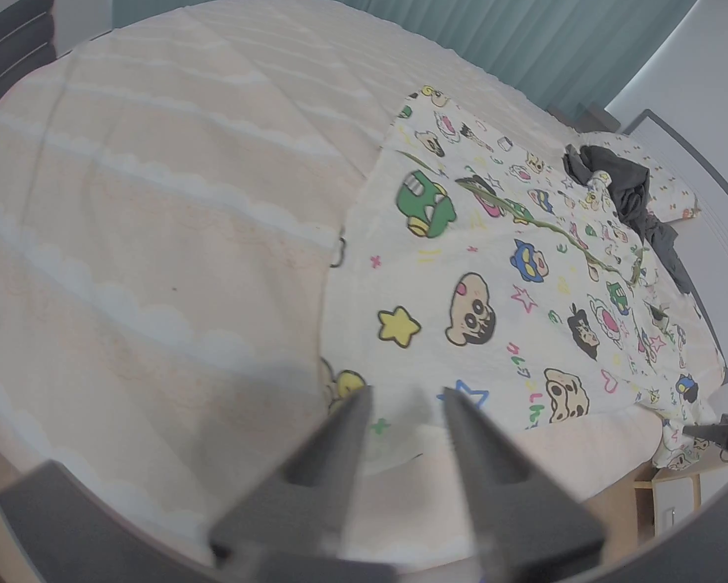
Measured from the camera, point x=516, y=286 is 16.3 cm away.
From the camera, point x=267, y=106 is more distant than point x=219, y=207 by 5.3 cm.
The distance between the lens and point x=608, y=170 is 41.4 cm.
